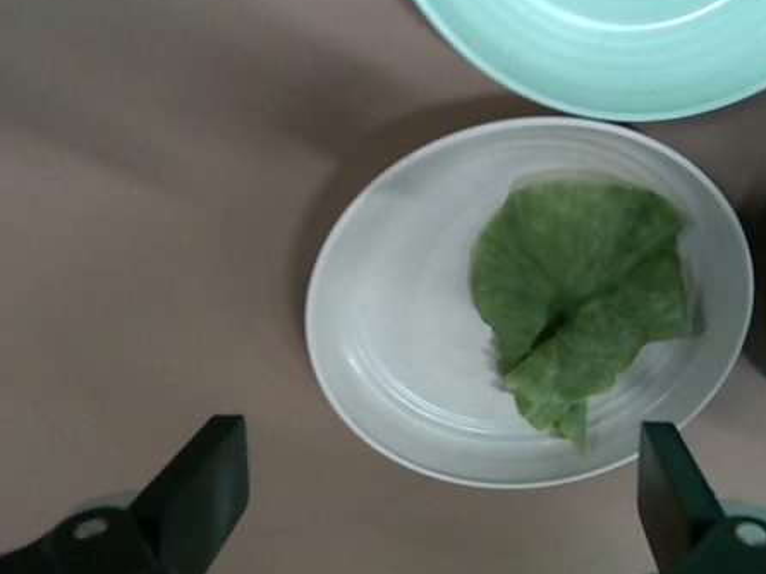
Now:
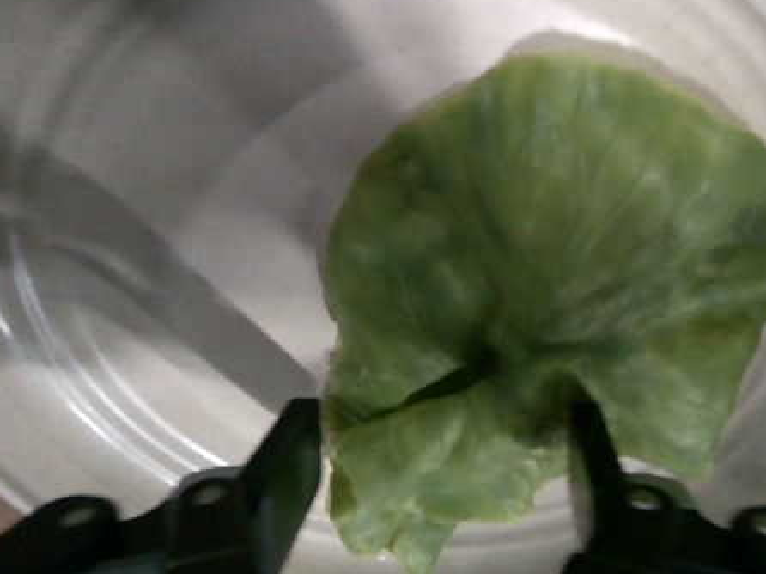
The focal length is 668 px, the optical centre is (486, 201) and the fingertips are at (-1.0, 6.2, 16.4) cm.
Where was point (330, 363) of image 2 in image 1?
[493, 346]
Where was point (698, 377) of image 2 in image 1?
[652, 286]
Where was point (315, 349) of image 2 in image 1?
[483, 343]
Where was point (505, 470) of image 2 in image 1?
[590, 364]
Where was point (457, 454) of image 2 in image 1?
[562, 362]
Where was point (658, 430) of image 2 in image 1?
[653, 319]
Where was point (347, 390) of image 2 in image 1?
[504, 354]
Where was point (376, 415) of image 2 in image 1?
[521, 359]
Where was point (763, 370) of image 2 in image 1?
[690, 270]
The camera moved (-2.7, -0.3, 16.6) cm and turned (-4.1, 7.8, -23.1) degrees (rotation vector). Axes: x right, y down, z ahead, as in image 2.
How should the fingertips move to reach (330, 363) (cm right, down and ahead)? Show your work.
Same point in image 1: (493, 346)
Lens distortion: small
Without the rotation = (493, 346) rotated by (4.1, -7.8, 23.1) degrees = (356, 272)
Shift in y = 272 - 363 = -91 px
Pixels from centre = 272 - 201 = 71 px
Depth = (focal length * move down - pixels from centre * move ahead) / shift = (668 * (-0.3) - 71 * 16.6) / (-91) = (-200.4 - 1178.6) / (-91) = -1379 / (-91) = 15.2 cm
Right of the camera = (x - centre x) * depth / focal length = (330 - 486) * 15.2 / 668 = -3.5 cm
Down from the camera = (y - centre y) * depth / focal length = (363 - 201) * 15.2 / 668 = 3.7 cm
Offset = (right, down, depth) - fingertips = (-3.5, 3.7, 15.2) - (-1.0, 6.2, 16.4) = (-2.5, -2.5, -1.2) cm
Between the fingers? no
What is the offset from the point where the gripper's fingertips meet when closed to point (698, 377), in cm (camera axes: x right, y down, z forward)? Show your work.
Same point in image 1: (652, 286)
Lens distortion: small
Without the rotation = (652, 286) rotated by (4.1, -7.8, 23.1) degrees = (524, 276)
Shift in x = 524 - 698 = -174 px
Pixels from centre = 524 - 486 = 38 px
Depth = (focal length * move right - pixels from centre * move ahead) / shift = (668 * (-2.7) - 38 * 16.6) / (-174) = (-1803.6 - 630.8) / (-174) = -2434.4 / (-174) = 14.0 cm
Right of the camera = (x - centre x) * depth / focal length = (698 - 486) * 14.0 / 668 = 4.4 cm
Down from the camera = (y - centre y) * depth / focal length = (377 - 201) * 14.0 / 668 = 3.7 cm
Offset = (right, down, depth) - fingertips = (4.4, 3.7, 14.0) - (-1.0, 6.2, 16.4) = (5.4, -2.5, -2.4) cm
Between the fingers? no
